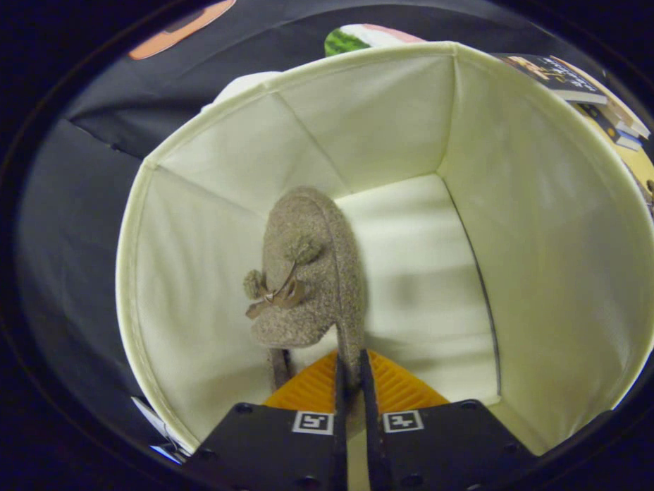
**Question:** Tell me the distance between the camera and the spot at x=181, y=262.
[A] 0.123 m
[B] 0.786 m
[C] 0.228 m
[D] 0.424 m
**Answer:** A

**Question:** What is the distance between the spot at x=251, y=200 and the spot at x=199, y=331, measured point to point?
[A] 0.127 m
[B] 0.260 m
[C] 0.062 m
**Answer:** A

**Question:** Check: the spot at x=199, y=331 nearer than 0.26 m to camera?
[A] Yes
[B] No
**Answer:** A

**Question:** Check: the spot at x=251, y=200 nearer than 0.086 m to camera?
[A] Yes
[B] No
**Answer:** B

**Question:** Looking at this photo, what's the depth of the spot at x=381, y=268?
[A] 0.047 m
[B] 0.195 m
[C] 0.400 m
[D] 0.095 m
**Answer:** B

